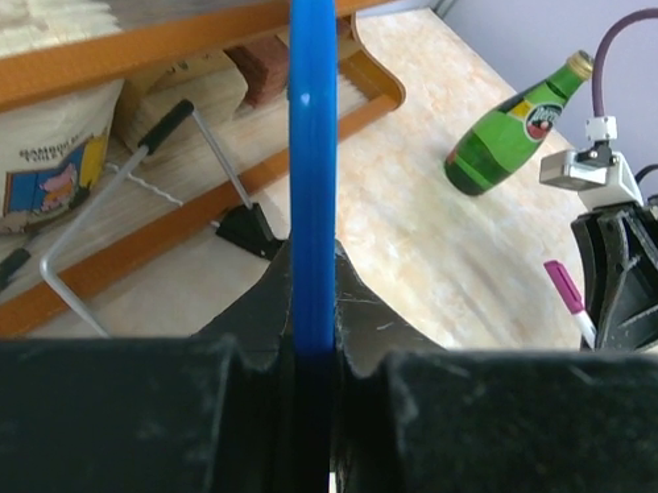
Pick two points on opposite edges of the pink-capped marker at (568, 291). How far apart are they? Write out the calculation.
Physical span: about 6.8 cm
Edge pixels: (551, 261), (595, 339)
Span in pixels = sqrt((595 - 551)^2 + (339 - 261)^2) = 90 px
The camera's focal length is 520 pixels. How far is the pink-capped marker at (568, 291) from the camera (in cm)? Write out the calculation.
Distance = focal length * physical span / span in pixels = 520 * 6.8 / 90 = 39.3 cm
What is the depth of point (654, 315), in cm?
39.6
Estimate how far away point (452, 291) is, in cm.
48.2
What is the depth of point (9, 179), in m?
0.26
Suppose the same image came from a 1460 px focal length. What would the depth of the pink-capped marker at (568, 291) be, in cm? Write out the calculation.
Distance = focal length * physical span / span in pixels = 1460 * 6.8 / 90 = 110.3 cm
